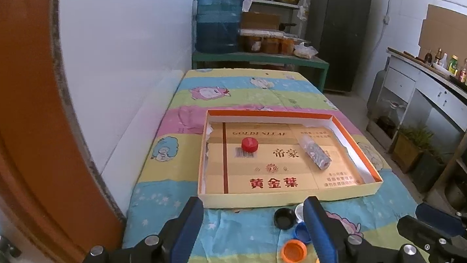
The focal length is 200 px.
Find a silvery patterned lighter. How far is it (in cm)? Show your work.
Pixel: (315, 153)
Edges: (301, 136), (328, 167)
Size in the image = √((328 - 301)² + (167 - 136)²) = 41 px
True size ≈ 7.8 cm
Distance from the camera = focal length × true size / size in the image = 200 × 7.8 / 41 = 38.0 cm
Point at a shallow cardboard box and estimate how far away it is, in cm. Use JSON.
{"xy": [291, 192], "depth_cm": 26.1}
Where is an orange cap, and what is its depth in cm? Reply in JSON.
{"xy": [294, 251], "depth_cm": 22.1}
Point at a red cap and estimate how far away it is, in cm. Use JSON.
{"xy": [250, 144], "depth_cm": 35.6}
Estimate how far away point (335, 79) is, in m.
2.13
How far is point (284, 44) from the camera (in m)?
1.09
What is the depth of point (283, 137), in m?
0.41
